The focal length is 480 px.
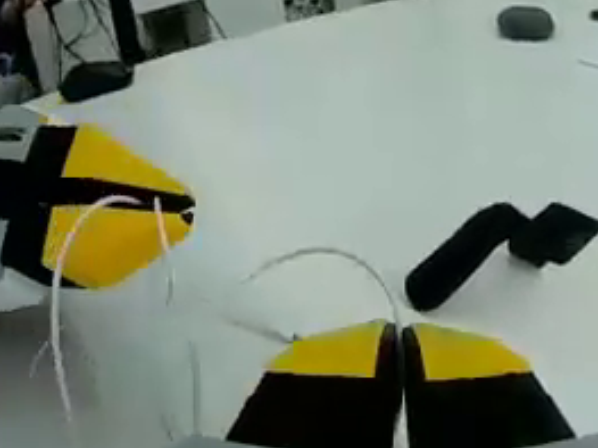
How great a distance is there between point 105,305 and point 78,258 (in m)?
0.106

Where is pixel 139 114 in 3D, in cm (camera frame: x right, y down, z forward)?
(-16.5, -10.2, 46.3)

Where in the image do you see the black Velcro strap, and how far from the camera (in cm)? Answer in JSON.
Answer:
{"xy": [471, 249], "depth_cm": 19.6}

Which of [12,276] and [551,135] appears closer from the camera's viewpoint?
[12,276]

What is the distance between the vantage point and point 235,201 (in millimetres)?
307

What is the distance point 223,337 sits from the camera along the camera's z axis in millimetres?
215

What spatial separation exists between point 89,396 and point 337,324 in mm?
118

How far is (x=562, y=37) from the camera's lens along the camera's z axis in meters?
0.507

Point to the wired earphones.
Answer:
(55, 305)

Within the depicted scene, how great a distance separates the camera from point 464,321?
0.199 meters

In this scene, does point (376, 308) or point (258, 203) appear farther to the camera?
point (258, 203)

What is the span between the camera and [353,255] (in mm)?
241

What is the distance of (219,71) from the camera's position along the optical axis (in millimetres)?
544

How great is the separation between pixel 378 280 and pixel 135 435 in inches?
5.24

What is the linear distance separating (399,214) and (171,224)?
153 mm

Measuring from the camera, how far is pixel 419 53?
51.2 centimetres

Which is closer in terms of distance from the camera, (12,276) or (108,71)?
(12,276)

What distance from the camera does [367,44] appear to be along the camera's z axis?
0.561m

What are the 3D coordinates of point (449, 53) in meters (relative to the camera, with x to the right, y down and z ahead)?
(0.168, -0.192, 0.500)
